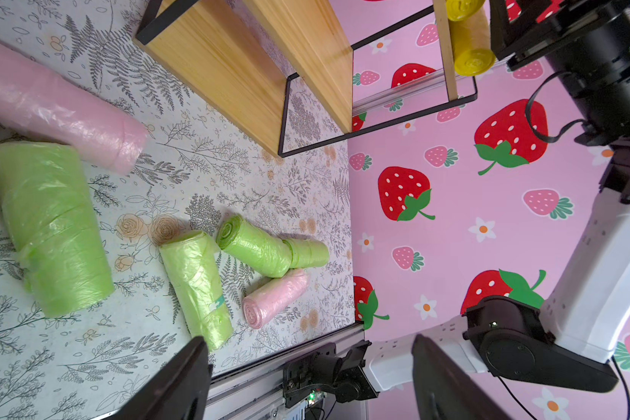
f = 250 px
Would a robot be mistaken if it reported that the pink roll at (x=26, y=97) appears right of the light green roll at (x=310, y=252) in the camera image?
=> yes
Would a leftward swipe starting at the pink roll at (x=26, y=97), as seen by the camera, head toward the light green roll at (x=310, y=252)?
=> no
Which would a lidar pulse from the camera bounce back from sooner: the light green roll at (x=310, y=252) or the pink roll at (x=26, y=97)?
=> the pink roll
Zoomed in at the bottom of this image and scrolling up, which of the pink roll at (x=26, y=97) or the light green roll at (x=310, y=252) comes into view first?
=> the light green roll
If this scene were split into depth-ordered layers for compositing, would the layer for the light green roll at (x=310, y=252) sit above the layer for the pink roll at (x=26, y=97)?
=> no
